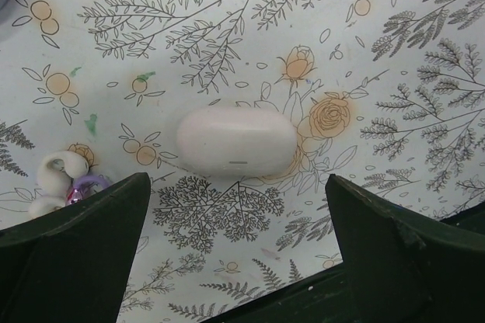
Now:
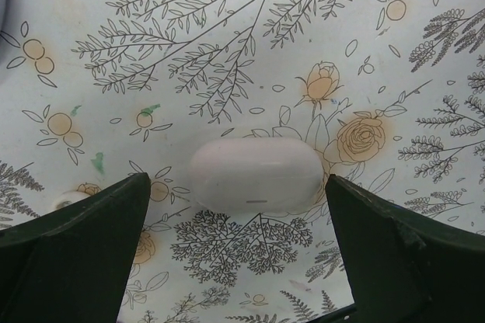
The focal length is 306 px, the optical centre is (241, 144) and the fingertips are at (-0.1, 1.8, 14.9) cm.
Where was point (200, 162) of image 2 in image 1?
[187, 128]
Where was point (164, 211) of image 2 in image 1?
[150, 175]
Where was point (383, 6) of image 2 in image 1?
[352, 2]
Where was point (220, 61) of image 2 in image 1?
[212, 37]
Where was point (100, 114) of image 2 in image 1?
[98, 77]
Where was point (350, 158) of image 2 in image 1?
[320, 133]
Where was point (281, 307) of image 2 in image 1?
[252, 275]
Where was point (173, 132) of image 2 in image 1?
[165, 99]
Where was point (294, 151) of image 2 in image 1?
[274, 122]
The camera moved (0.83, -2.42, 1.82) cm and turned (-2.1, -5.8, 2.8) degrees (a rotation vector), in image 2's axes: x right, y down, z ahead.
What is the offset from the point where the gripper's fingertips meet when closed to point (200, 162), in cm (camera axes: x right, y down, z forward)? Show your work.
Match in image 1: (187, 128)
Lens distortion: small
Without the rotation = (187, 128) rotated by (2.1, 5.8, -2.8) degrees = (217, 119)
Parallax in y = 119 - 162 = -43 px
Pixels from centre = 119 - 144 = -25 px
Depth = (focal length * move down - pixels from centre * move ahead) / parallax = (306 * (-2.42) - (-25) * 1.82) / (-43) = (-740.52 - (-45.5)) / (-43) = -695.02 / (-43) = 16.2 cm
Right of the camera = (x - centre x) * depth / focal length = (200 - 241) * 16.2 / 306 = -2.2 cm
Down from the camera = (y - centre y) * depth / focal length = (162 - 144) * 16.2 / 306 = 1.0 cm
From the fingertips = (right, down, depth) - fingertips = (-2.2, 1.0, 16.2) - (-0.1, 1.8, 14.9) = (-2.1, -0.8, 1.3) cm
If I closed now, would that point be between the fingertips? maybe
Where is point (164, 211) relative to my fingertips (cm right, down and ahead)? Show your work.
Match in image 1: (150, 175)
Lens distortion: small
Without the rotation = (150, 175) rotated by (2.1, 5.8, -2.8) degrees = (184, 167)
Parallax in y = 167 - 211 = -44 px
Pixels from centre = 167 - 144 = 23 px
Depth = (focal length * move down - pixels from centre * move ahead) / parallax = (306 * (-2.42) - 23 * 1.82) / (-44) = (-740.52 - 41.86) / (-44) = -782.38 / (-44) = 17.8 cm
Right of the camera = (x - centre x) * depth / focal length = (164 - 241) * 17.8 / 306 = -4.5 cm
Down from the camera = (y - centre y) * depth / focal length = (211 - 144) * 17.8 / 306 = 3.9 cm
From the fingertips = (right, down, depth) - fingertips = (-4.5, 3.9, 17.8) - (-0.1, 1.8, 14.9) = (-4.4, 2.1, 2.9) cm
If I closed now, would that point be between the fingertips? no
